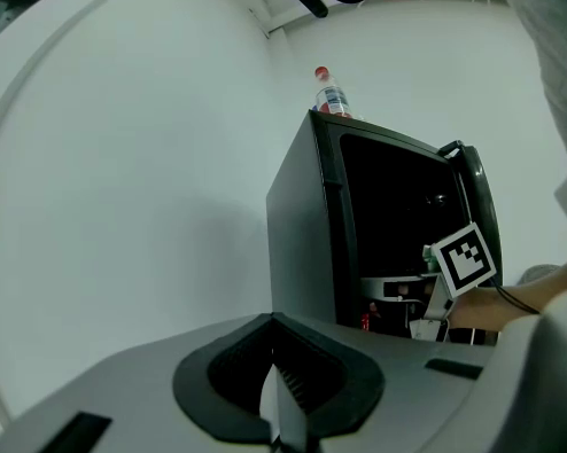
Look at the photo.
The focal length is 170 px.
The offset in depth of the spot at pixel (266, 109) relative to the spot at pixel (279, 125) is -12.3 centimeters.
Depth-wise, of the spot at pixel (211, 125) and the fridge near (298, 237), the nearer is the fridge near (298, 237).
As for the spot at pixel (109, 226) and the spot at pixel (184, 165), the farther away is the spot at pixel (184, 165).
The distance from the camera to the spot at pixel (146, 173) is 24.3 centimeters.
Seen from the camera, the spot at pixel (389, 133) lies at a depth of 23.9 centimeters.
